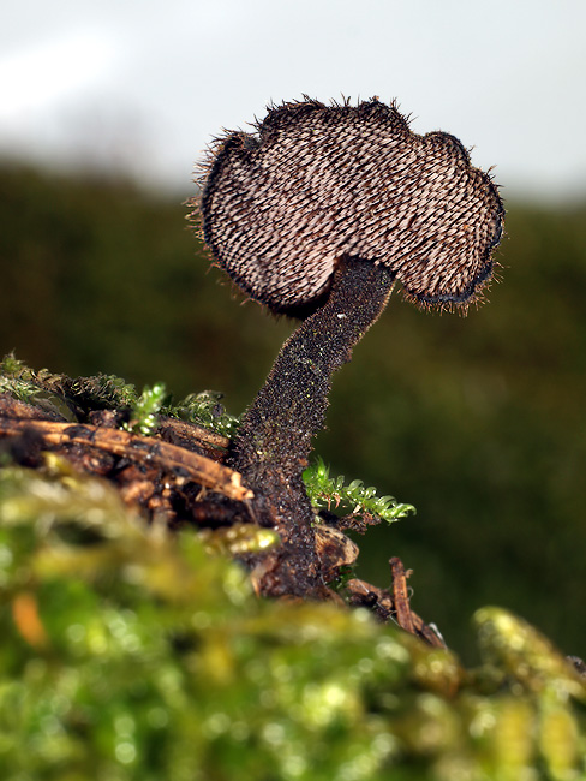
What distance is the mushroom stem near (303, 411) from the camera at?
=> The mushroom stem near (303, 411) sits 4.2 cm from the camera.
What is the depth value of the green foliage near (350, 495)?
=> The distance between the lens and the green foliage near (350, 495) is 4.4 cm.
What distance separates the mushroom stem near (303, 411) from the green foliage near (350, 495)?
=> Measured in 3D, the distance from the mushroom stem near (303, 411) to the green foliage near (350, 495) is 0.6 cm.
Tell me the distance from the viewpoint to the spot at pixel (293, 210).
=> The depth at the spot at pixel (293, 210) is 4.4 cm.
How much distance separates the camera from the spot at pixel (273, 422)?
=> The spot at pixel (273, 422) has a depth from the camera of 4.1 cm.
